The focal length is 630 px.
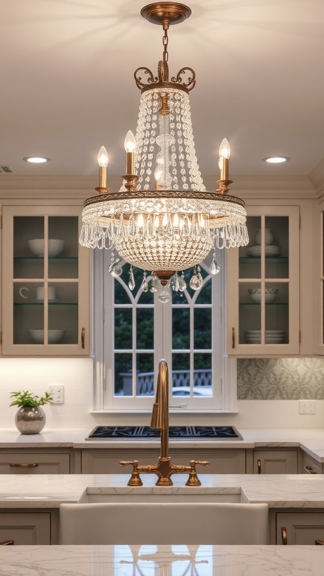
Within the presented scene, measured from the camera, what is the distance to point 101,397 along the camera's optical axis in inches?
175

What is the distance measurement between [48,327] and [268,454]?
1587 millimetres

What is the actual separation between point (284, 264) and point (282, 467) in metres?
1.28

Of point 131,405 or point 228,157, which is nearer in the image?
point 228,157

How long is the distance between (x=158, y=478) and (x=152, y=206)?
1130 mm

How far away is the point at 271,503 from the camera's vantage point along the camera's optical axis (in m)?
2.12

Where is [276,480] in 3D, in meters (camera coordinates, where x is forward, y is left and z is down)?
(2.44, -0.45, 0.75)

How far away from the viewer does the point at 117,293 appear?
4551 mm

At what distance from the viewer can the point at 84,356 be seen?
13.2ft

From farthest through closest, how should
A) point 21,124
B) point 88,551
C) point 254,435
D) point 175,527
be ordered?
point 254,435 > point 21,124 > point 175,527 > point 88,551

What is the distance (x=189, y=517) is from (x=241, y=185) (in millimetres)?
2467

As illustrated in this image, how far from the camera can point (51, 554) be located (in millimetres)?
1619

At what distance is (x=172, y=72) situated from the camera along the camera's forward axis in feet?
7.94

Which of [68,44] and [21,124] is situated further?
[21,124]

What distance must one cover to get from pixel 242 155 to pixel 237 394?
1.71 metres

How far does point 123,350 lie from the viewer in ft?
14.8

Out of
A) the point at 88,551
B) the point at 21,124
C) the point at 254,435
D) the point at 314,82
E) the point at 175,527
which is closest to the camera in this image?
the point at 88,551

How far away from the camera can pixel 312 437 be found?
12.9 ft

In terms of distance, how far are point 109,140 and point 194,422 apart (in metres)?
2.09

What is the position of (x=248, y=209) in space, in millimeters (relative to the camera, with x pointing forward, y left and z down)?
(4078, -565, -510)

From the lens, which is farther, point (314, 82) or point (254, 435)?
point (254, 435)

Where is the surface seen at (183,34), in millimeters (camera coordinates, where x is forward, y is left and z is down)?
(2039, -69, -824)

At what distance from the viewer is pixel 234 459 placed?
376 cm
